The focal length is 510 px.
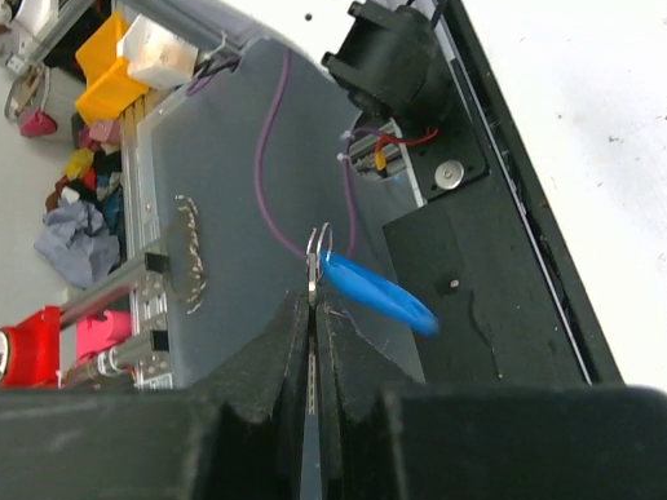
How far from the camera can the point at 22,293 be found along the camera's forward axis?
7.055ft

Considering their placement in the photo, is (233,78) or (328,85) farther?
(233,78)

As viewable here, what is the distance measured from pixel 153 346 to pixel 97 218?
1.832 metres

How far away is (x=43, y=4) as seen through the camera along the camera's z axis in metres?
1.130

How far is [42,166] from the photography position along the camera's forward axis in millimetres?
2442

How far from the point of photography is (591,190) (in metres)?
0.424

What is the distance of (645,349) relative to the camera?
381mm

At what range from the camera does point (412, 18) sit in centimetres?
40.7

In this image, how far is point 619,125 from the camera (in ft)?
1.376

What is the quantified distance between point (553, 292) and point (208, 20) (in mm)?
577

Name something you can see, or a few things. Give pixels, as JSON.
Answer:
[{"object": "thin metal keyring", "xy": [319, 243]}, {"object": "deep-blue oval plastic tag", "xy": [376, 295]}]

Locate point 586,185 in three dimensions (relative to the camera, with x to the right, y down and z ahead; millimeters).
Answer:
(211, -54, 427)

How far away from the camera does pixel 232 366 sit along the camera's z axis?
0.090 metres

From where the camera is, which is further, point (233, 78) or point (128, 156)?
point (128, 156)

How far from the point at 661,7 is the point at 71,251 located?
2318 mm

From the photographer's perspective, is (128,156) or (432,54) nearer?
(432,54)

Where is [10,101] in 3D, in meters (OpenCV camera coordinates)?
(-1.587, -0.731, 2.425)

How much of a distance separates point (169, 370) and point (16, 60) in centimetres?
242.1
